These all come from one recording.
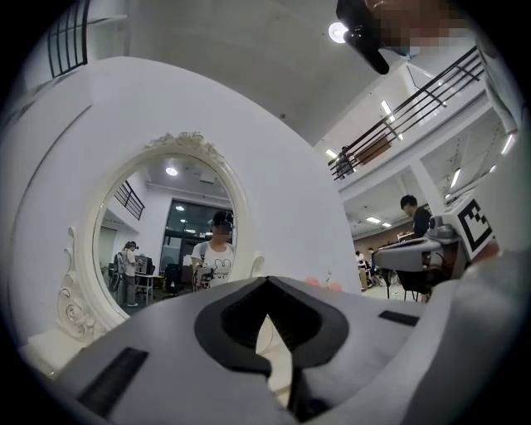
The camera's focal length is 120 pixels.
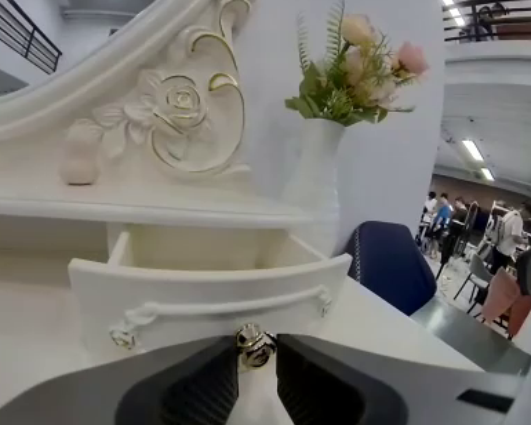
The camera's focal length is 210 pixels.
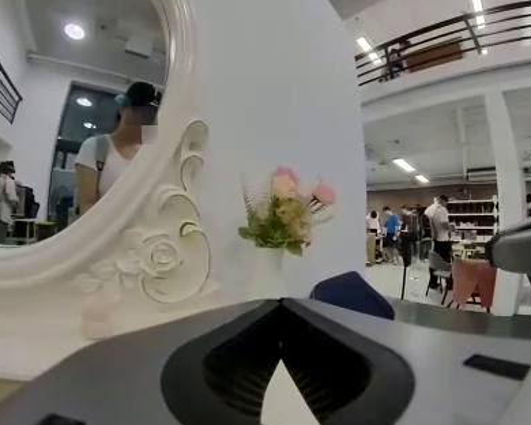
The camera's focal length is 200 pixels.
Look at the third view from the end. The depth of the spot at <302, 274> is 45.6 centimetres.
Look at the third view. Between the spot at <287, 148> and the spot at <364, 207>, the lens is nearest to the spot at <287, 148>.
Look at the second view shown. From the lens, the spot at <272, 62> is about 27.5 centimetres away.
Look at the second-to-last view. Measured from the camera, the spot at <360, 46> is 18.4 centimetres away.
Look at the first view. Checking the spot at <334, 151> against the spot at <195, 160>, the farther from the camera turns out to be the spot at <334, 151>.
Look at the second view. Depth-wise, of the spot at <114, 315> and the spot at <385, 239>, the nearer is the spot at <114, 315>.
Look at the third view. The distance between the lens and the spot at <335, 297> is 60.8 centimetres.
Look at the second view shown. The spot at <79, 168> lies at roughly 15.4 centimetres from the camera.
